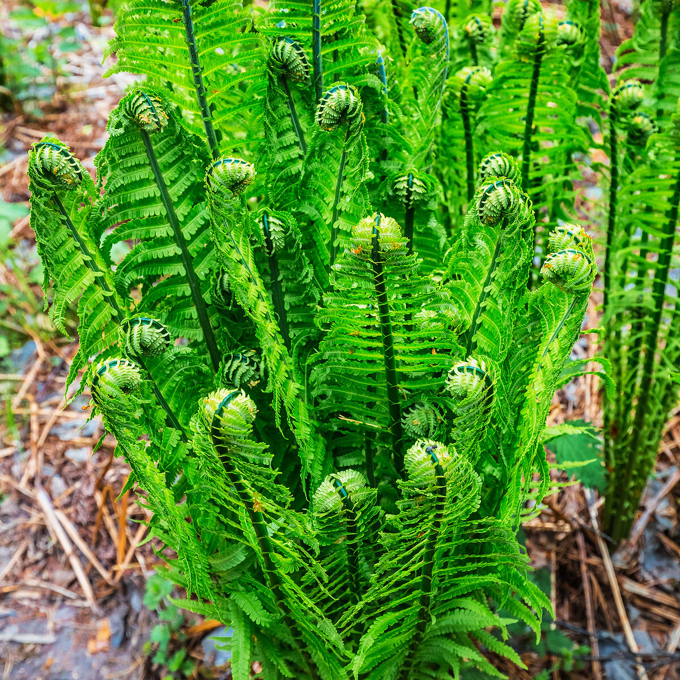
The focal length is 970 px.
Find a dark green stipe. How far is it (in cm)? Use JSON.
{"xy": [184, 252], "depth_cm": 84.6}
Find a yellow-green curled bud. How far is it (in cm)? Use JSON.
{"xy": [228, 413], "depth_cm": 67.9}
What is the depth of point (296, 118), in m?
0.84
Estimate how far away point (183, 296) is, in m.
0.88
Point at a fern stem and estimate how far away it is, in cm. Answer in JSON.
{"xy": [387, 356], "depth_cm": 76.5}
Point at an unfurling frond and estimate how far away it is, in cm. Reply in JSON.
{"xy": [569, 271], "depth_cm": 72.1}
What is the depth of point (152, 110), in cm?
78.1
